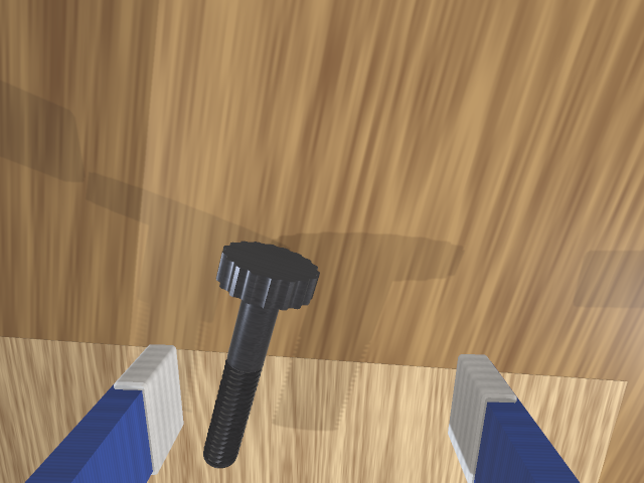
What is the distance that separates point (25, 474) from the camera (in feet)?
0.65

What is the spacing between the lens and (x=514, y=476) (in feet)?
0.20

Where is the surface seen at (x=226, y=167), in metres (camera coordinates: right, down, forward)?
(-0.040, -0.031, 0.151)

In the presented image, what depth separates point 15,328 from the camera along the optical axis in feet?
0.58

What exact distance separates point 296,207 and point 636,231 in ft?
0.46

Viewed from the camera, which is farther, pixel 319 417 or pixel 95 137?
pixel 319 417

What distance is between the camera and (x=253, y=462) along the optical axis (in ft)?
0.62

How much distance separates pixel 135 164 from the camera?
0.15 meters

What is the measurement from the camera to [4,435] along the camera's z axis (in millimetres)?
193

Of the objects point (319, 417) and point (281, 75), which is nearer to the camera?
point (281, 75)

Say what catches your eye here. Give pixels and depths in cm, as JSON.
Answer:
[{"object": "bolt", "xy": [267, 288], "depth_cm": 12.2}]

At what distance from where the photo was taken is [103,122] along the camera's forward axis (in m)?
0.15

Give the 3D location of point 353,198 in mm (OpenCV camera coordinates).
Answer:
(13, -18, 151)

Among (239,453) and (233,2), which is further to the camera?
(239,453)

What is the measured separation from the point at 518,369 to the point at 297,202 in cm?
12.7

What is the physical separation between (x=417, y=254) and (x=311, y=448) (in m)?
0.11

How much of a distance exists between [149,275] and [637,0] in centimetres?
22.0

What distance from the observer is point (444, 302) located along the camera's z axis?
160 mm
